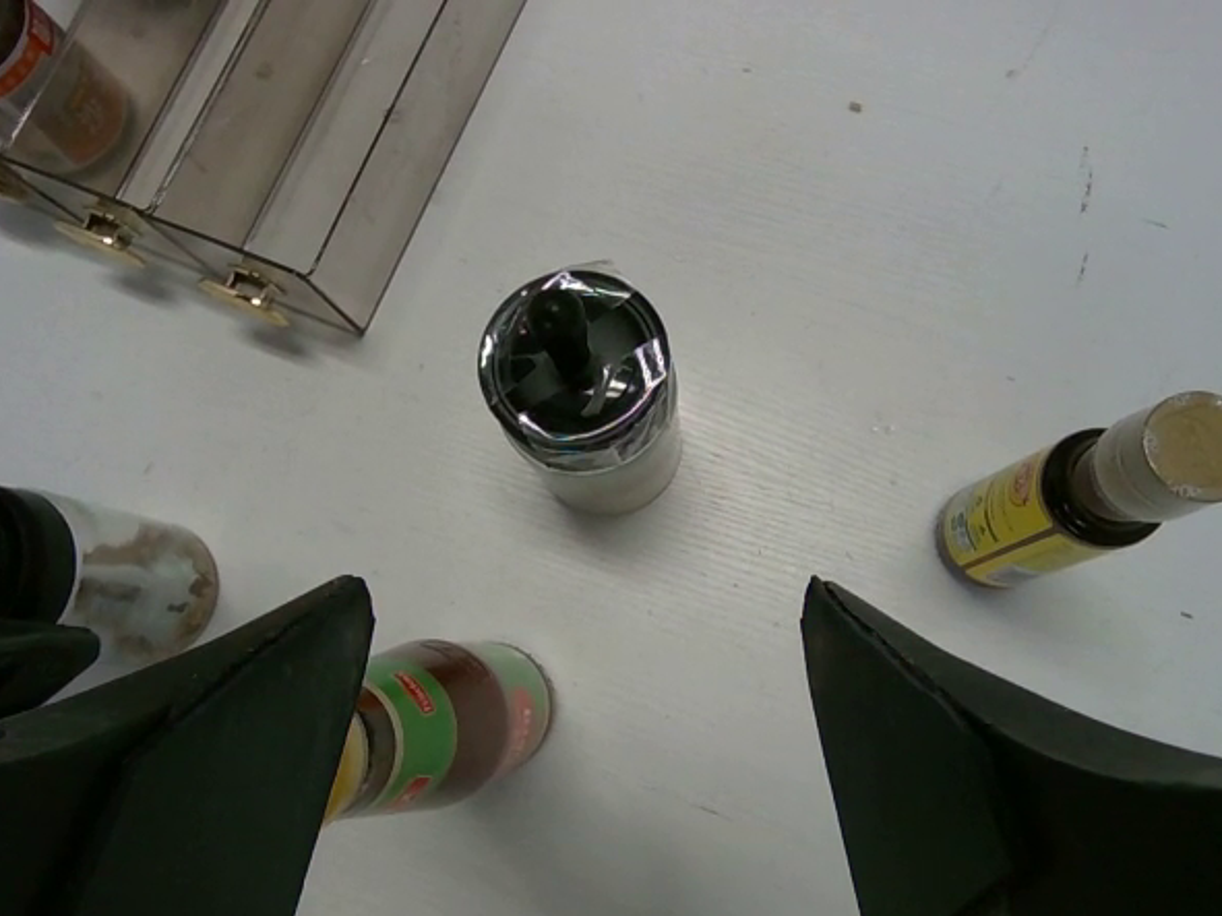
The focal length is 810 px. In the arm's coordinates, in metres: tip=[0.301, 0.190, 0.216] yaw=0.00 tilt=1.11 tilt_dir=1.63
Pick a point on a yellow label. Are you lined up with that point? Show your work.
Yellow label: pixel (1001, 536)
Going straight down, the gripper lands at: (654, 652)
Offset right in the image ≈ 0.123 m
Offset up in the image ≈ 0.036 m
Image right, in the arm's axes = (cos(yaw), sin(yaw)) = (cos(0.00), sin(0.00)) = (1.000, 0.000)
Image up, in the arm's axes = (-sin(yaw), cos(yaw)) = (0.000, 1.000)
Move = offset right · image right + offset up · image up = 0.123 · (1.000, 0.000) + 0.036 · (0.000, 1.000) = (0.123, 0.036) m
Goal = tip + move = (0.301, 0.190) + (0.123, 0.036) = (0.424, 0.226) m
Length of the move = √(0.123² + 0.036²) = 0.128 m
Lined up (within 0.02 m)? 0.128 ≥ 0.02, so no
